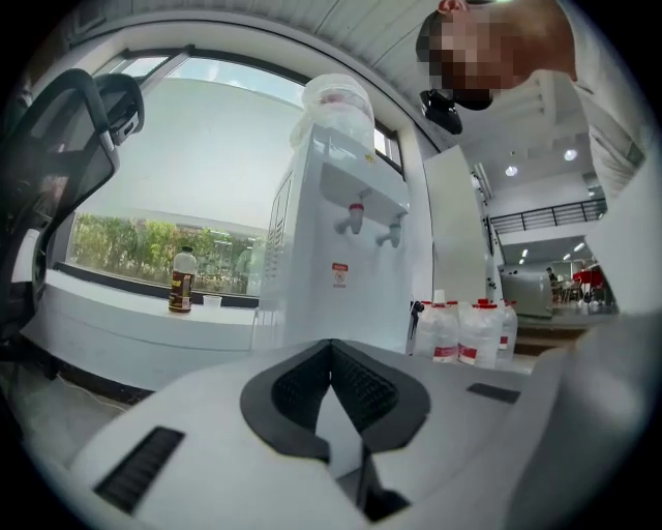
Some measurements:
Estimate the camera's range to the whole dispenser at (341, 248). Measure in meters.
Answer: 0.281 meters or so.
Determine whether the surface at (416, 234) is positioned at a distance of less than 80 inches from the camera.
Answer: yes
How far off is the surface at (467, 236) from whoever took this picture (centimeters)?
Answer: Close to 96.8 centimeters.
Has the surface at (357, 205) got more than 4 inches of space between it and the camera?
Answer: yes
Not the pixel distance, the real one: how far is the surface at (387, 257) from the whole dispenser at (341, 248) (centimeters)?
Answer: About 13.0 centimeters.
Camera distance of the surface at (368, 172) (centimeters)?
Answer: It's 28.4 centimeters away.
